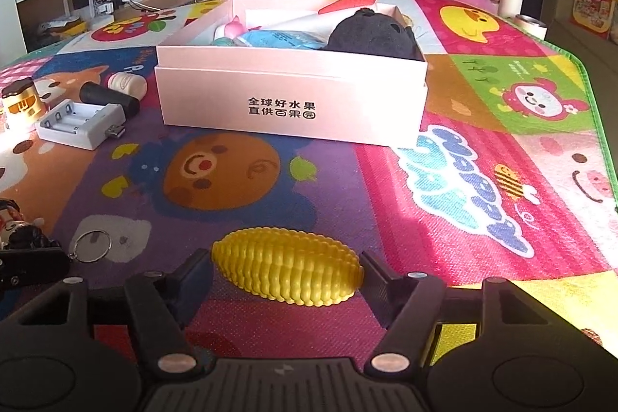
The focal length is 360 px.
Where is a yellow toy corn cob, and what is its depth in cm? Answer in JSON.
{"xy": [286, 266], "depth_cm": 11.7}
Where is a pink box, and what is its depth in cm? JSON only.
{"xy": [293, 106], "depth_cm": 25.3}
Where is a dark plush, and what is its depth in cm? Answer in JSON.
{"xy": [371, 36], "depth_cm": 23.8}
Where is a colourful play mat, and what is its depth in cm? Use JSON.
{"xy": [473, 184], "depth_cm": 24.4}
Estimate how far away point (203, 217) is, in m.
0.206
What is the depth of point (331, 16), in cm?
35.6
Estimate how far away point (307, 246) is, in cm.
12.0
